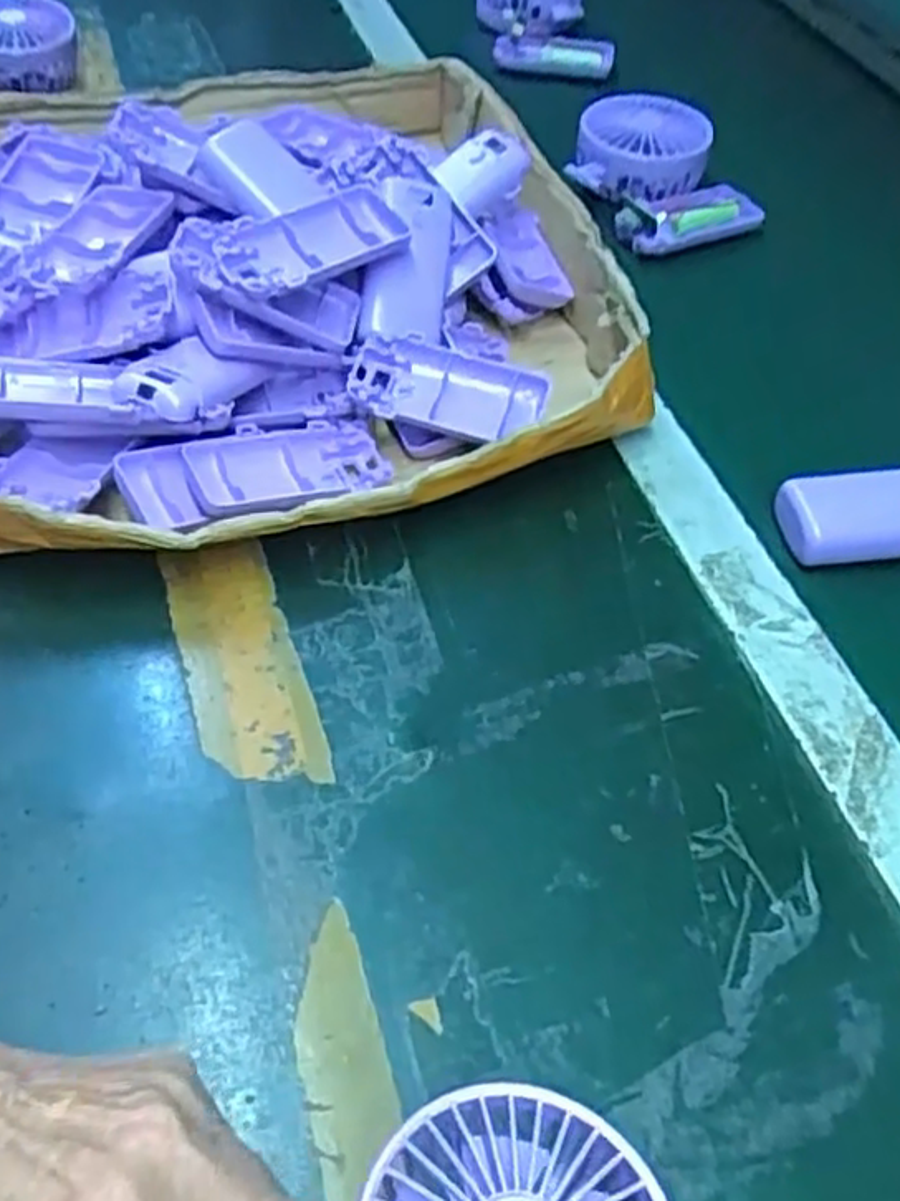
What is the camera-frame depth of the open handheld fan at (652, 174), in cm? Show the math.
Edges: (609, 95), (699, 247)
Physical size across the line of sight ≈ 11.9 cm
Apparent size = sqrt((699 - 609)^2 + (247 - 95)^2) = 177 px
Focal length ≈ 1010 px
Distance = focal length * physical size / apparent size = 1010 * 11.9 / 177 = 67.9 cm
